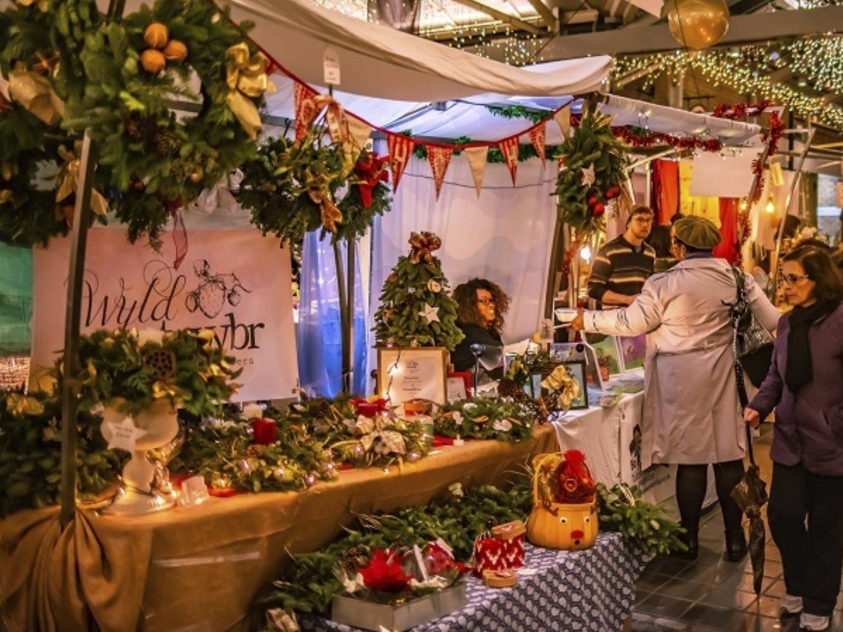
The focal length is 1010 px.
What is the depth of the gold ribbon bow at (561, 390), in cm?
450.0
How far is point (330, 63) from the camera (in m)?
3.416
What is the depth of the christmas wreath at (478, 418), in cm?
394.1
